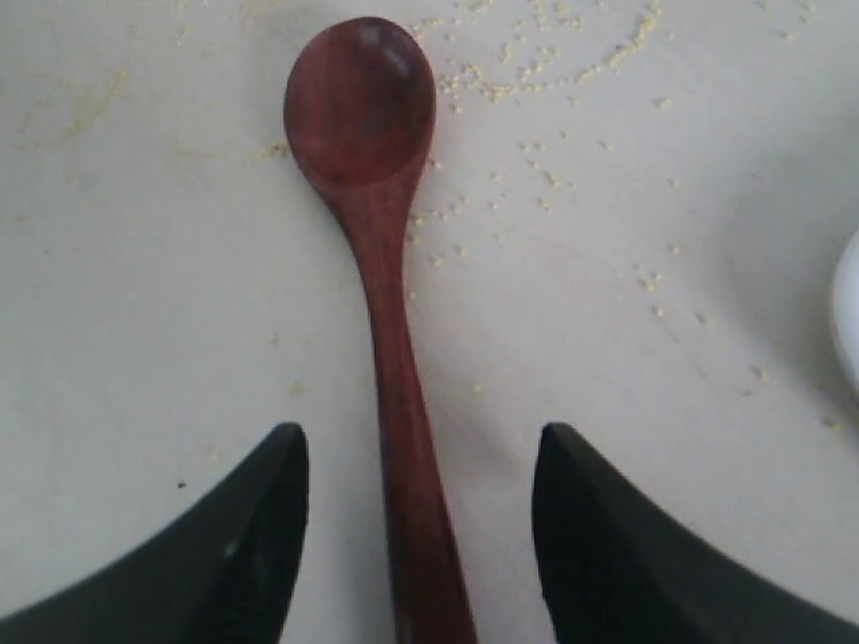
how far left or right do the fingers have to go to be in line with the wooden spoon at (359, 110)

left by 1.6cm

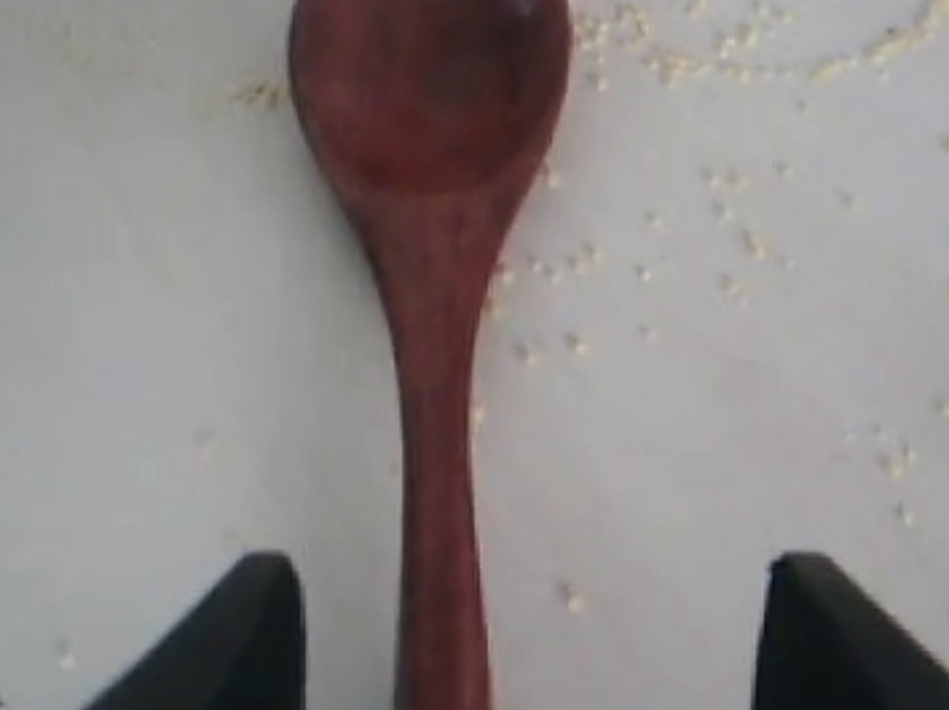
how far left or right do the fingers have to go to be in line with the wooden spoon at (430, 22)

left by 1.5cm

